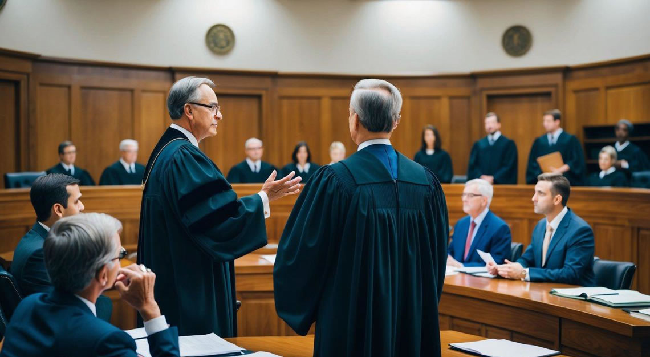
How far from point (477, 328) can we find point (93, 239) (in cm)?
280

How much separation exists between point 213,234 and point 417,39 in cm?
945

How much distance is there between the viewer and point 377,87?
2.32 m

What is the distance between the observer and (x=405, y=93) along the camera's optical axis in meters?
11.3

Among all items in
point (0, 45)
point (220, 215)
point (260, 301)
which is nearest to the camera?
point (220, 215)

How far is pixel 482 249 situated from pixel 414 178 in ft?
8.23

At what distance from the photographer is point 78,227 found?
1.74 metres

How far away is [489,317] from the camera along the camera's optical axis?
3752 mm

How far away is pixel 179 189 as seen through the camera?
2691 mm

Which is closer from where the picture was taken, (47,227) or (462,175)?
(47,227)

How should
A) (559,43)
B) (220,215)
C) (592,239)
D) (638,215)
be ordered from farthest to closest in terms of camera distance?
(559,43), (638,215), (592,239), (220,215)

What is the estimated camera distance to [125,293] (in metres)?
1.87

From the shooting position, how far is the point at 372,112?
233 centimetres

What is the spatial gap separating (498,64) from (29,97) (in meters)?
7.88

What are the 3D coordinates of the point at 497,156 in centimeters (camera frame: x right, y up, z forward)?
(269, 34, 955)

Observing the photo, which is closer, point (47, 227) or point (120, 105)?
point (47, 227)

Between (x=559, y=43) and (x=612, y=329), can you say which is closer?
(x=612, y=329)

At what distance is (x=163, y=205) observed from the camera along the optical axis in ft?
9.13

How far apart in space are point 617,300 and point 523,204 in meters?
4.08

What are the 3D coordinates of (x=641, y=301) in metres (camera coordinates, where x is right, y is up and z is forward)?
(1.66, -0.65, 3.21)

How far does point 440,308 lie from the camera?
4125 millimetres

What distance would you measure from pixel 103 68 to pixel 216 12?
2.17m

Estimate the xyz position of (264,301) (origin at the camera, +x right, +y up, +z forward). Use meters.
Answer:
(-0.49, -0.99, 4.95)
